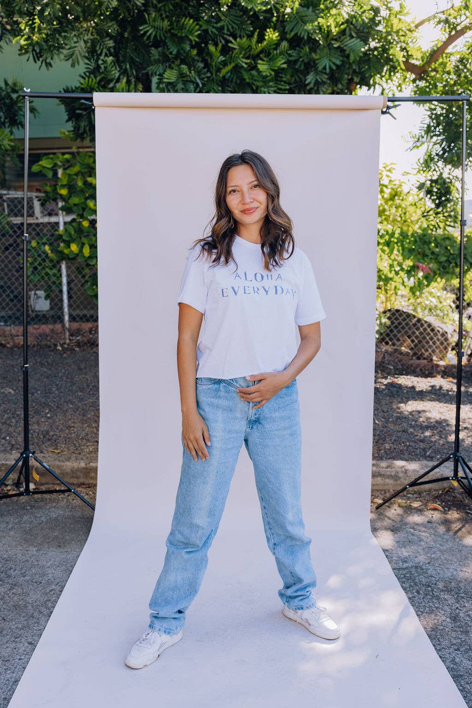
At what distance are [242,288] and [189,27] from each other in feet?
11.2

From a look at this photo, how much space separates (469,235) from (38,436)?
400 cm

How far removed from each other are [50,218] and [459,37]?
463 centimetres

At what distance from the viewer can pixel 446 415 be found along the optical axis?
5.06 meters

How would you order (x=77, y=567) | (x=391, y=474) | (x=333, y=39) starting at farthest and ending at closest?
(x=333, y=39) > (x=391, y=474) > (x=77, y=567)

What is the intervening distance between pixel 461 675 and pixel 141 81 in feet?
16.1

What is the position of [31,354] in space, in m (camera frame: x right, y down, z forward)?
(-2.20, 0.00, 6.79)

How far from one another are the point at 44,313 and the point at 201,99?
4.96 m

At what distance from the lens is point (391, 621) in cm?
254

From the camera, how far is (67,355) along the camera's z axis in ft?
22.1

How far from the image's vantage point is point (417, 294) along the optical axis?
6492 mm

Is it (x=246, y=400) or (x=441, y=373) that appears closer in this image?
(x=246, y=400)

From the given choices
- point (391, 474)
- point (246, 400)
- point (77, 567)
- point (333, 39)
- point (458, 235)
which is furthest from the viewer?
point (458, 235)

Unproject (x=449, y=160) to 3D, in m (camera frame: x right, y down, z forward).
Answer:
(1.80, -1.63, 5.32)

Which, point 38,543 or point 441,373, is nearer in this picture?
point 38,543

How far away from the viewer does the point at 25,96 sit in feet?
10.7

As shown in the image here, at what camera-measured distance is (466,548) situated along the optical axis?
10.3ft

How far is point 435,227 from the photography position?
18.1 ft

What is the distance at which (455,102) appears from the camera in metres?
5.13

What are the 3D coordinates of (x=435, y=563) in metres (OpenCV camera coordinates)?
(0.95, 0.99, 2.99)

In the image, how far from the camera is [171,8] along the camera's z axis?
15.4 ft

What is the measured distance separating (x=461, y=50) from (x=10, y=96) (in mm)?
4402

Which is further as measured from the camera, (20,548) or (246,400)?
(20,548)
